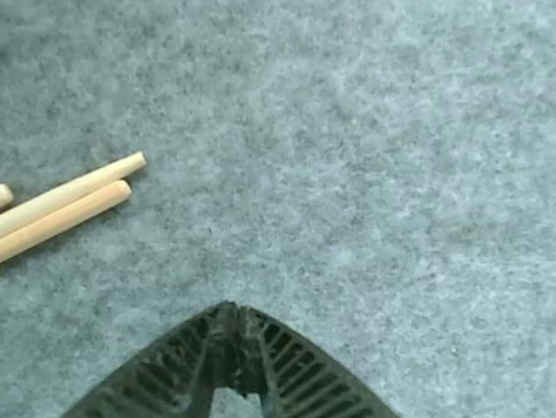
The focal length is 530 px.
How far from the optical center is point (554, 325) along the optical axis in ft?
0.450

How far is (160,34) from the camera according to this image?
15.2 cm

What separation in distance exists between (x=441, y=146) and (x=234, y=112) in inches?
2.28

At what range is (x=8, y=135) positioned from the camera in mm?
146

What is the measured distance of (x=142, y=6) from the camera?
15.3 centimetres

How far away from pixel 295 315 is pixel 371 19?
8.6cm

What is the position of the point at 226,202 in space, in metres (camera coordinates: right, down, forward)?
(-0.014, -0.002, 0.143)

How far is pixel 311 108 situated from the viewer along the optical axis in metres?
0.147

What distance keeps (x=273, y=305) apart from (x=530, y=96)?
0.299 ft

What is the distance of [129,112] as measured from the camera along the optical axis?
147mm

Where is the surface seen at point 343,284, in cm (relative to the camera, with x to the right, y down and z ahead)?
(1.7, 2.0, 13.9)

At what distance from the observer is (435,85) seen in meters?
0.148

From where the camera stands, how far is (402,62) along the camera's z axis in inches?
5.89

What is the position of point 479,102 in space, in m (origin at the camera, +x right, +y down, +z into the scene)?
(0.056, -0.029, 0.148)

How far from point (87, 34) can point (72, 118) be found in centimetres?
2.5

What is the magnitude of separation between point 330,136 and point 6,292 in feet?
0.314

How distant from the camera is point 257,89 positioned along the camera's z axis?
14.8 centimetres

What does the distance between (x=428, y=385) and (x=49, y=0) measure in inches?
5.87
